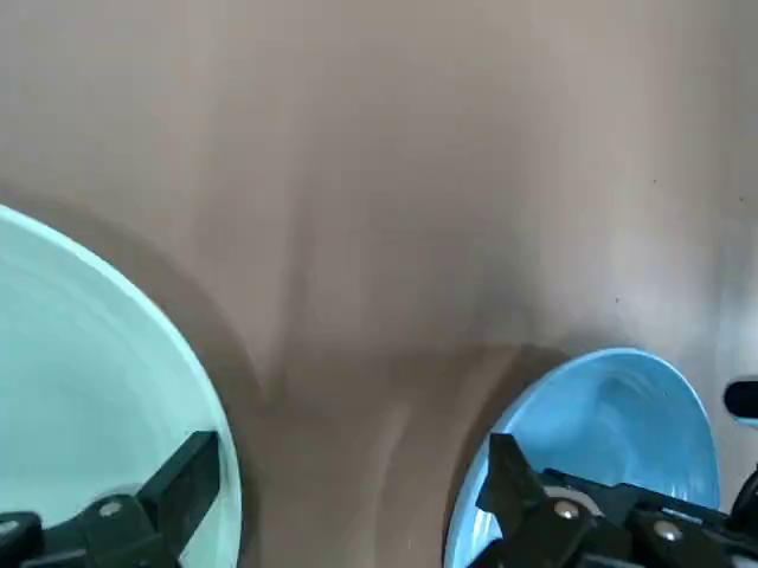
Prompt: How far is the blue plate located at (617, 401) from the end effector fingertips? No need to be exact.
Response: Approx. 0.16 meters.

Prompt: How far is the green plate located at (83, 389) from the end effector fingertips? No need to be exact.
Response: Approx. 0.09 meters.

